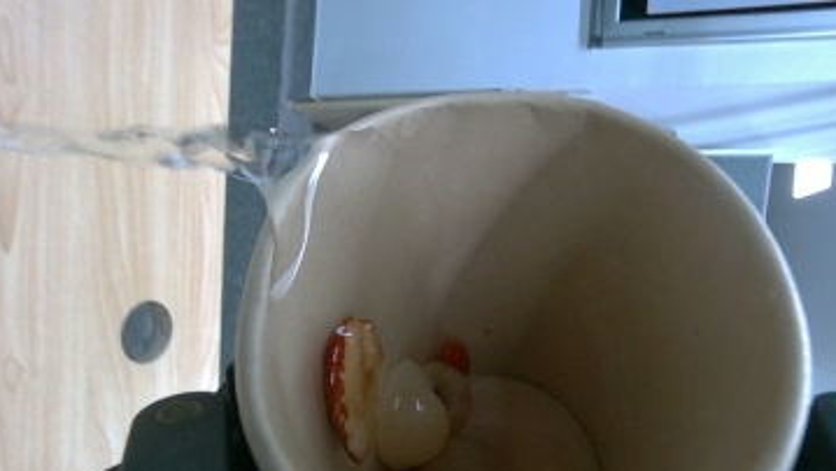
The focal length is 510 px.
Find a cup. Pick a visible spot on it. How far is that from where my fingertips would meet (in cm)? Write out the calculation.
Where the fingertips would meet: at (486, 309), depth ≈ 11.2 cm
Cup: at (632, 266), depth ≈ 10.2 cm
Ahead = object depth − fingertip depth = 10.2 − 11.2 = -1.0 cm
Right of the fingertips ≈ 2.9 cm
Down from the fingertips ≈ -0.9 cm
Total distance = √(ahead² + right² + down²) = √((-1.0)² + 2.9² + (-0.9)²) = 3.2 cm
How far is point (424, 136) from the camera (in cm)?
9.5
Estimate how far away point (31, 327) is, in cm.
31.1
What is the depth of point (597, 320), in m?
0.12
